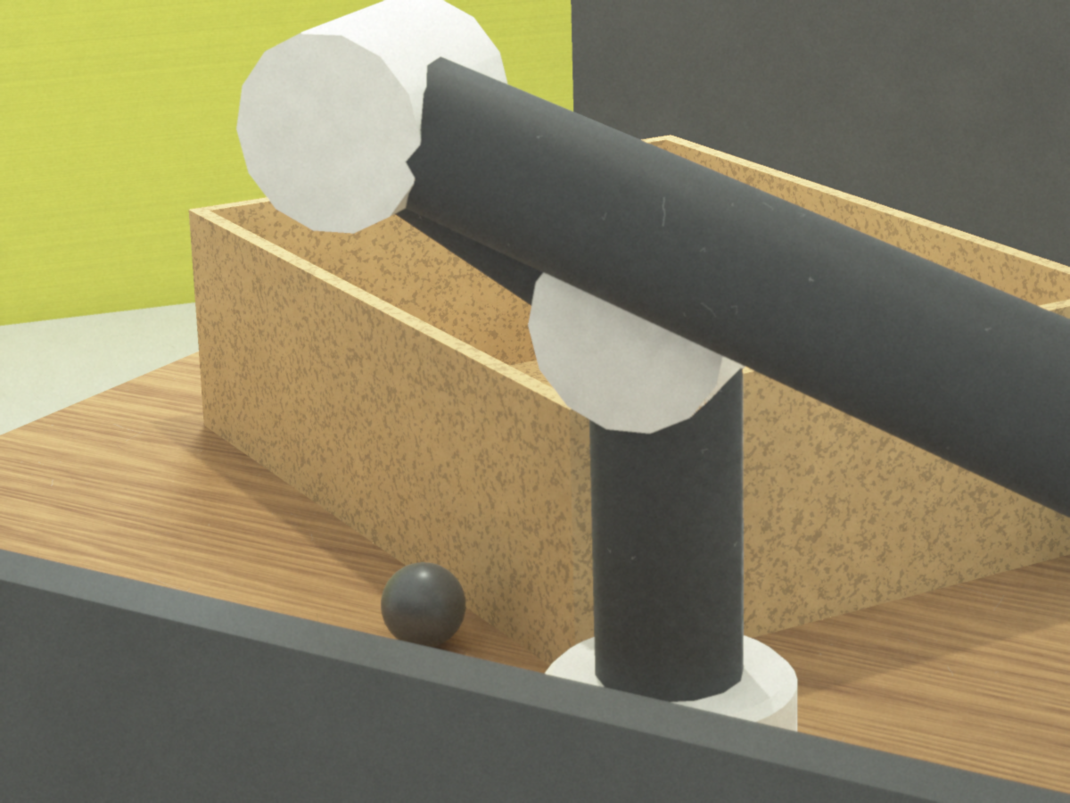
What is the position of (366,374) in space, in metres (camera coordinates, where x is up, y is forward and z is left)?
(0.013, 1.218, 0.079)

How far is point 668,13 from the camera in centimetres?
183.9

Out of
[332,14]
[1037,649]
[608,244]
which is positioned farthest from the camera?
[332,14]

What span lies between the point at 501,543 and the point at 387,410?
0.366 feet

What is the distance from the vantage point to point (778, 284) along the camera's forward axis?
2.792 feet

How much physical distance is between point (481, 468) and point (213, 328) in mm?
299

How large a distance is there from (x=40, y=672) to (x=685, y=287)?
244 mm

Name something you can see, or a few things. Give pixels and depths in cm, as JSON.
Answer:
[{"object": "ball", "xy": [423, 604], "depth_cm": 110.6}]

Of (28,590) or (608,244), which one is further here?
(608,244)

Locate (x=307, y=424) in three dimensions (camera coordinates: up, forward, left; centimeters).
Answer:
(-1.1, 129.2, 11.2)

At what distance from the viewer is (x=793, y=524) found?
1.12 metres

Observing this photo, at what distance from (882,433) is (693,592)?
0.637ft

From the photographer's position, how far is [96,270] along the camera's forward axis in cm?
421.8

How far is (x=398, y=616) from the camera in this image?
3.640 ft

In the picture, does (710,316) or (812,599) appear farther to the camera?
(812,599)

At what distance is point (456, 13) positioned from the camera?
3.287ft

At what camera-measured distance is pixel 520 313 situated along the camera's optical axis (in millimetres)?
1491

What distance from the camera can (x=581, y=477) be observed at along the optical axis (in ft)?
3.48
